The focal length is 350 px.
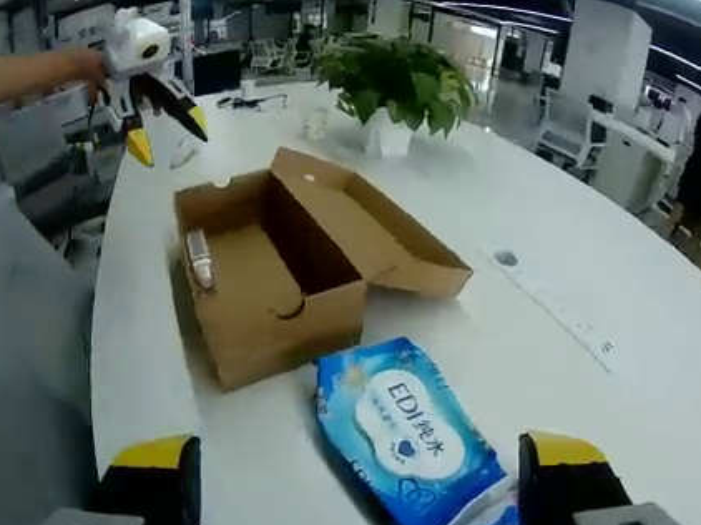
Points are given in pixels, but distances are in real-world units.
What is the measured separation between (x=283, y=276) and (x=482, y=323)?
26.3cm

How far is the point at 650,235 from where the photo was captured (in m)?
0.659

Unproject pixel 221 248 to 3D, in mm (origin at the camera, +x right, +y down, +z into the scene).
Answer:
(-192, -23, 499)

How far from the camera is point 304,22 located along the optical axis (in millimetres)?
5659

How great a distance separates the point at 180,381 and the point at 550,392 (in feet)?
1.317

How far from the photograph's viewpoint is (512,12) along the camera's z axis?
4462 millimetres

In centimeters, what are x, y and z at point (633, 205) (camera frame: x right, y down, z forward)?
(239.5, -54.0, 222.9)

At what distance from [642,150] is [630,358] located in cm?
271.8

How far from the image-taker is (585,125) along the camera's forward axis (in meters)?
2.155

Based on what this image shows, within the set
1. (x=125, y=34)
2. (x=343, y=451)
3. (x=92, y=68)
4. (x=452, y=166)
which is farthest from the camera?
(x=452, y=166)

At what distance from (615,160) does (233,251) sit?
3.002m

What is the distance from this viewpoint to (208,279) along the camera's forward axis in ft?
1.369

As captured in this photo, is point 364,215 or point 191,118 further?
point 364,215

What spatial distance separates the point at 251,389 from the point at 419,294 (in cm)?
23.8

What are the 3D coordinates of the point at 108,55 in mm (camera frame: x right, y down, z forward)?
(-280, -248, 282)

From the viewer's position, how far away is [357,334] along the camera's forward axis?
0.362 m

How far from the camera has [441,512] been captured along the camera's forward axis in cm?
20.1

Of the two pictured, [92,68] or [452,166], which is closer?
[92,68]

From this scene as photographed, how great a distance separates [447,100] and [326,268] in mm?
516

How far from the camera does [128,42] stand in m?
0.276

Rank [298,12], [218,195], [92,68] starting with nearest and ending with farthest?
[92,68], [218,195], [298,12]

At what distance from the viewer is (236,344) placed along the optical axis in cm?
28.1
